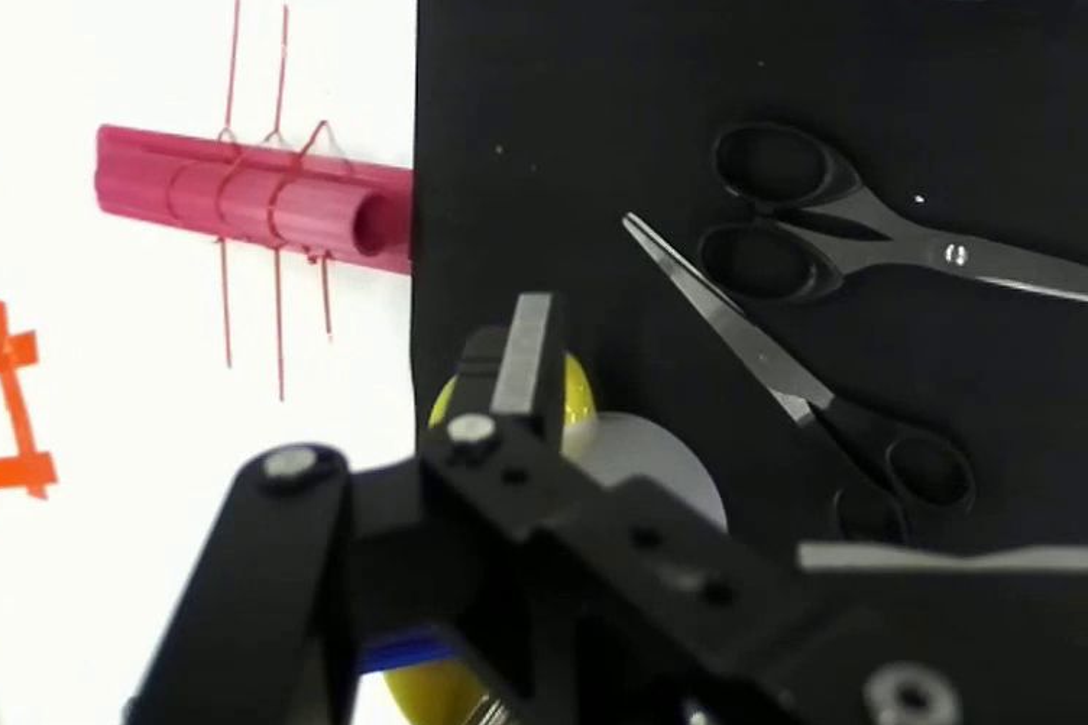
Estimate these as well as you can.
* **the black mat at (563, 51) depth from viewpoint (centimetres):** 38.1
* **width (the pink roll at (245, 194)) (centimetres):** 4.4
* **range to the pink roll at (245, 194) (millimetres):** 430
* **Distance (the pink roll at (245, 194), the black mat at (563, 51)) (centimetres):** 15.1
